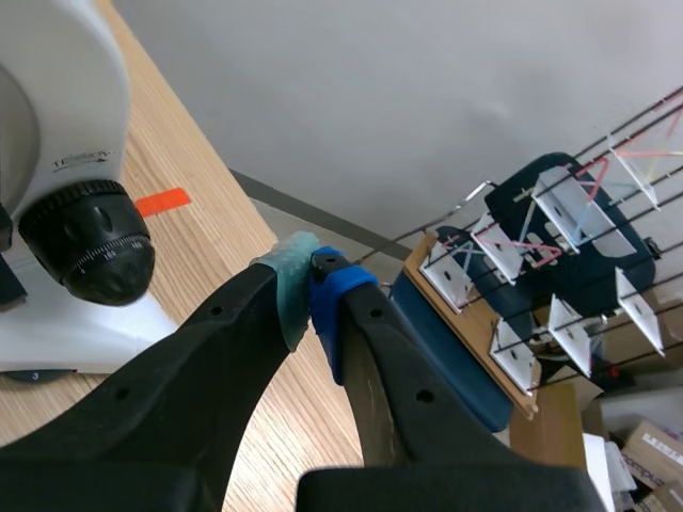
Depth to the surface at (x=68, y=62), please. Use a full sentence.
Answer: Looking through the camera, the surface at (x=68, y=62) is about 150 millimetres away.
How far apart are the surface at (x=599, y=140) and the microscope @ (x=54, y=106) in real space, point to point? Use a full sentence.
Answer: Between the surface at (x=599, y=140) and the microscope @ (x=54, y=106), the distance is 1230 millimetres.
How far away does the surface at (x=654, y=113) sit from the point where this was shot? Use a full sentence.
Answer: From the viewpoint of this photo, the surface at (x=654, y=113) is 1054 millimetres away.
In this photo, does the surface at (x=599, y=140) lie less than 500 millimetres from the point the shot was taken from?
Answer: no
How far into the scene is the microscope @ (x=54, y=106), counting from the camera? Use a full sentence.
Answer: Along the camera's viewing axis, the microscope @ (x=54, y=106) is 162 millimetres out.
